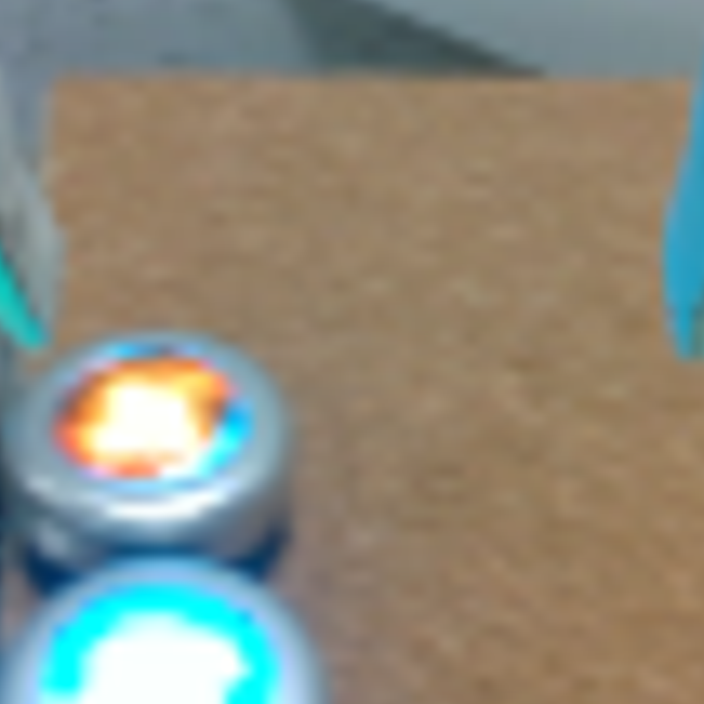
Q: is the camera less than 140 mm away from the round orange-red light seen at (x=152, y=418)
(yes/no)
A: no
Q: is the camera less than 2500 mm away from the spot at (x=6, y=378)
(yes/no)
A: yes
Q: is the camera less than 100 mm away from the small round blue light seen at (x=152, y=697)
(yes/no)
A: no
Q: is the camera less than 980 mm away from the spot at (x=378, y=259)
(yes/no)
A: yes
